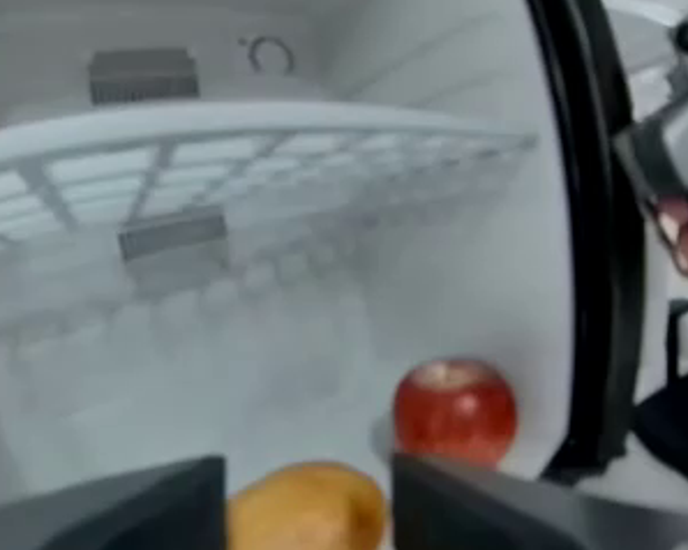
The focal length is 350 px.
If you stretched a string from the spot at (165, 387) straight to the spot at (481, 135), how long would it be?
27.5 cm.

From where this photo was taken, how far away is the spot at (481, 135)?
16.1 cm.

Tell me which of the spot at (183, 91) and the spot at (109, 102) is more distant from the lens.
The spot at (183, 91).

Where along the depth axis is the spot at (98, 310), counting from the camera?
21.9 cm.

